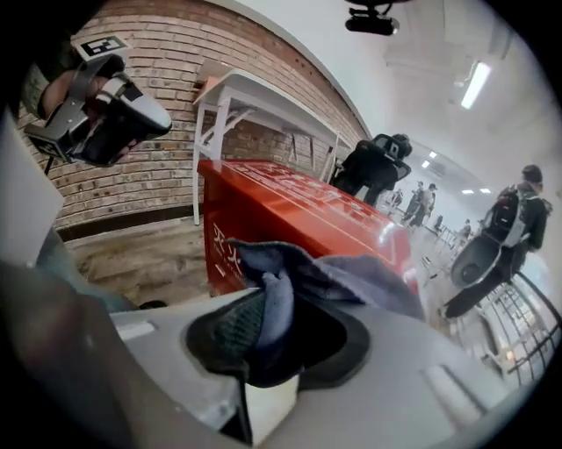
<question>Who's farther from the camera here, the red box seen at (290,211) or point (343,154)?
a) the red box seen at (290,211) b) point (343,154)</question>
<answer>b</answer>
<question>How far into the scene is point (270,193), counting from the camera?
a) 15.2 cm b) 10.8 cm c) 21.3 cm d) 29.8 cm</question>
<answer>a</answer>
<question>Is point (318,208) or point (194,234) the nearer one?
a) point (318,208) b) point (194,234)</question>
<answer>a</answer>
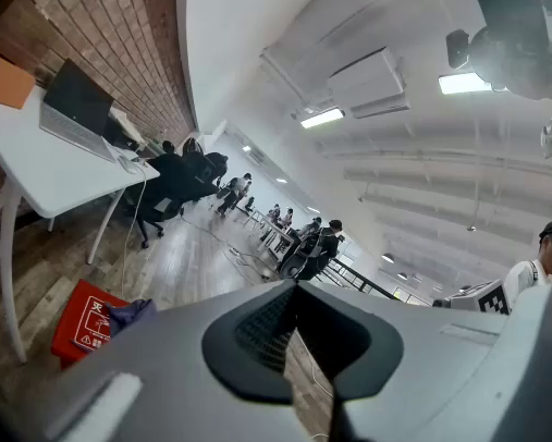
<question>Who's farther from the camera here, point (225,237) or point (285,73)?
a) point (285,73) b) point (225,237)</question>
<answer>b</answer>
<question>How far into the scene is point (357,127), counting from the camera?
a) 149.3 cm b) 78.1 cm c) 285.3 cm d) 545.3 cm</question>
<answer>c</answer>
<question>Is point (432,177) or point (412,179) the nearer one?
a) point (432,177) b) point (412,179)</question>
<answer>a</answer>
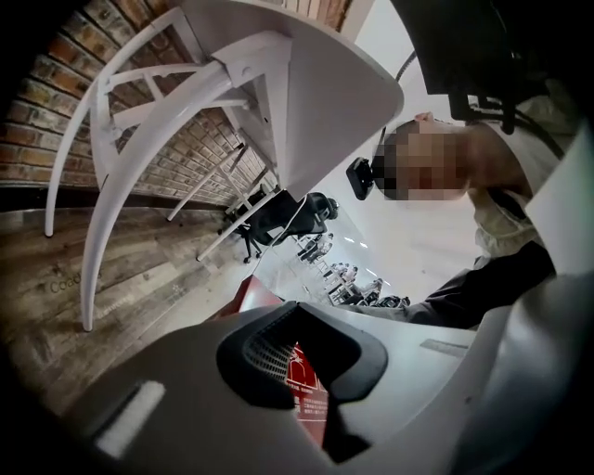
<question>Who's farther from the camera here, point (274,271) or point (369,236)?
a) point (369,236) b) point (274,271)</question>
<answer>a</answer>
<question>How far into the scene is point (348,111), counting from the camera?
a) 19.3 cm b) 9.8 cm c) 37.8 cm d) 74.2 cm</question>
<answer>b</answer>
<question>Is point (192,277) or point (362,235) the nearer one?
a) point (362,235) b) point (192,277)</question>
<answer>b</answer>
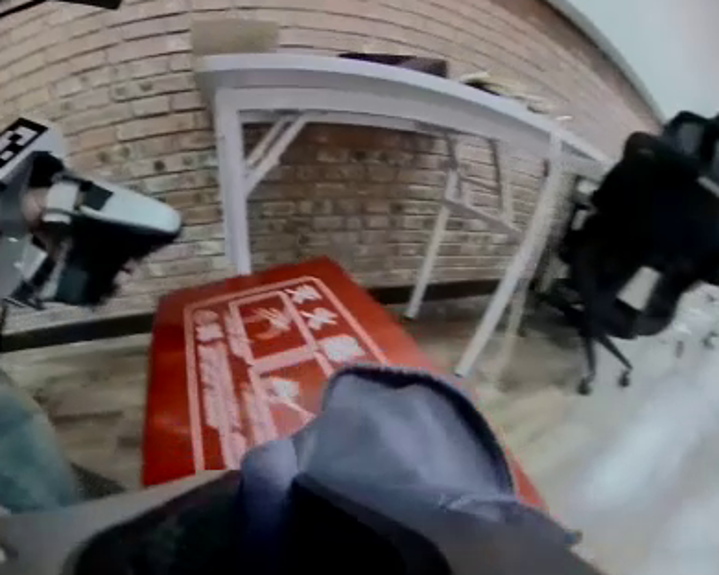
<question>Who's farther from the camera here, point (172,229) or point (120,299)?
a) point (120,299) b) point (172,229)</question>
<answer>a</answer>
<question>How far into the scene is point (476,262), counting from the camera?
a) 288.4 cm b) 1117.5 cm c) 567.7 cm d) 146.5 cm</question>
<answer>d</answer>
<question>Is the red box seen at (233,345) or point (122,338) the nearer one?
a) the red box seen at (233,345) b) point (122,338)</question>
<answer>a</answer>
